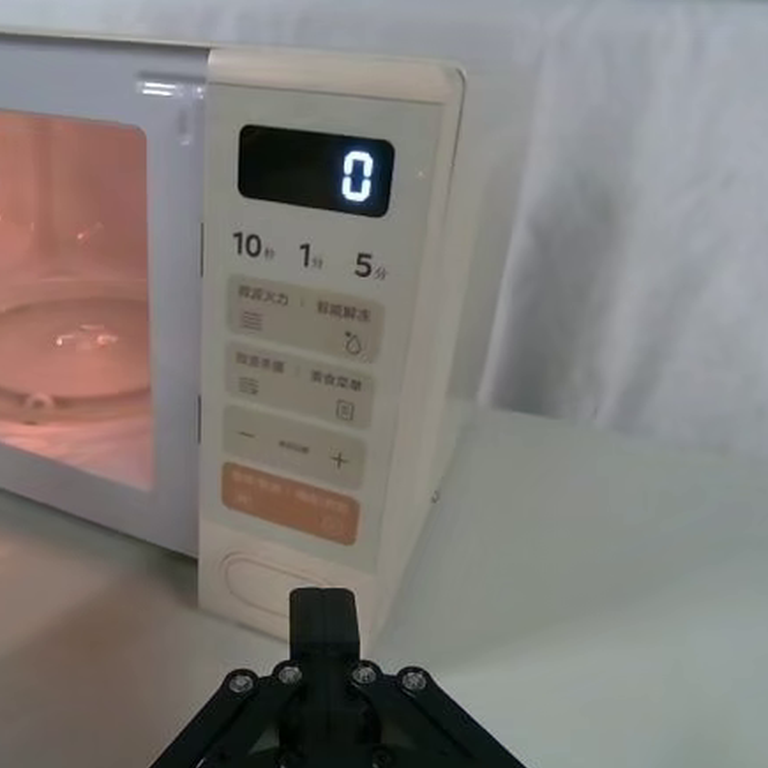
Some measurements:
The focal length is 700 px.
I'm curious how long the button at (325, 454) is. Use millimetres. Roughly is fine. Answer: 60 mm
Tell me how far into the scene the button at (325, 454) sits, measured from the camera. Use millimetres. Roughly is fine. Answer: 274 mm
